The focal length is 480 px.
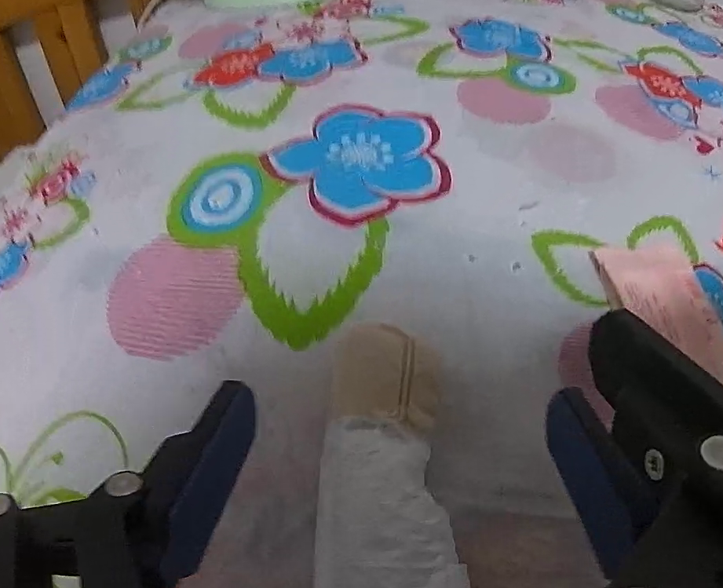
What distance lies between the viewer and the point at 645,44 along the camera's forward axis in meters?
0.310

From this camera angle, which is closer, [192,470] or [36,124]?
[192,470]

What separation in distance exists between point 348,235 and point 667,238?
0.442 feet

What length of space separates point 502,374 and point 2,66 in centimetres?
78.6

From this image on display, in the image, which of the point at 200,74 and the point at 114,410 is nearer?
the point at 114,410

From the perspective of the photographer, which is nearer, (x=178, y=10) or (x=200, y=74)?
(x=200, y=74)

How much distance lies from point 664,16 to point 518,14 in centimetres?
19.5

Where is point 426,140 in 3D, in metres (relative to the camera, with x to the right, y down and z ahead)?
(0.031, -0.074, 0.224)

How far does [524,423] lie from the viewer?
0.439 feet

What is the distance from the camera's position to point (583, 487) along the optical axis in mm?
73

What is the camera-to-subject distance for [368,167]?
0.213 metres

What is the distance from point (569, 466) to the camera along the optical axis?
81 mm

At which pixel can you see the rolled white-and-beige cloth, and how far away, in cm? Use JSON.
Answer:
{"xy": [385, 498], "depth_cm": 10.6}

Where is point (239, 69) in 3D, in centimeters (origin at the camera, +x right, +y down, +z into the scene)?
(-8.4, -14.8, 29.1)

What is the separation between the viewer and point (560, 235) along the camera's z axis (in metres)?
0.179

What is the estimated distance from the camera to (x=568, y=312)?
0.514 feet

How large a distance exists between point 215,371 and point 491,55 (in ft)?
0.867

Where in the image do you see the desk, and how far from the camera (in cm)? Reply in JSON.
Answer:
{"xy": [472, 200], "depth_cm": 19.4}

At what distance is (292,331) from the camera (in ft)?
0.527
